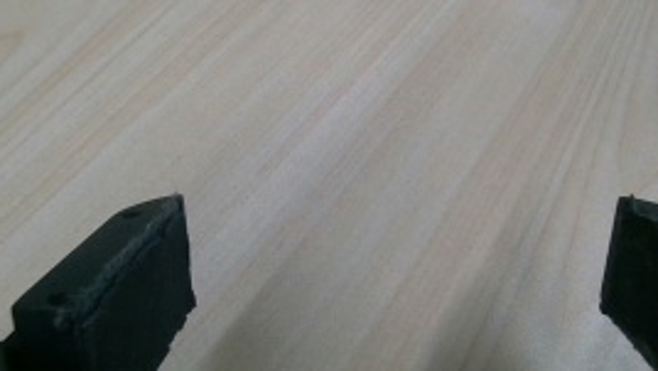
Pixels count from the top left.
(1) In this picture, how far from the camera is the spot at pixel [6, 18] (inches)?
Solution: Somewhere near 6.4 in.
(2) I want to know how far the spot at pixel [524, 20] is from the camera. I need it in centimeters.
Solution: Depth: 16.8 cm.
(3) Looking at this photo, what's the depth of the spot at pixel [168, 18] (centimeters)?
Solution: It's 16.5 cm away.
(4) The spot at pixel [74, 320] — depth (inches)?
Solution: 2.4 in from the camera.
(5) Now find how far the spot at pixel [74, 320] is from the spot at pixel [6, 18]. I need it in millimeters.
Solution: Somewhere around 137 mm.
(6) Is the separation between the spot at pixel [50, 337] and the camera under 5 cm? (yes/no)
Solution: no
